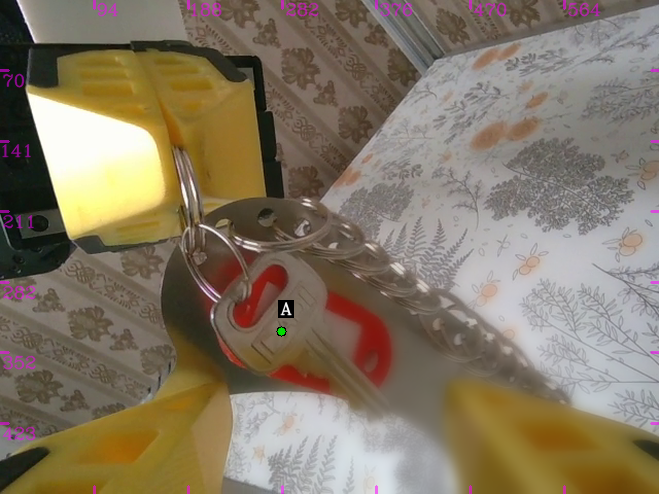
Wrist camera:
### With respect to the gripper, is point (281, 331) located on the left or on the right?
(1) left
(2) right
(1)

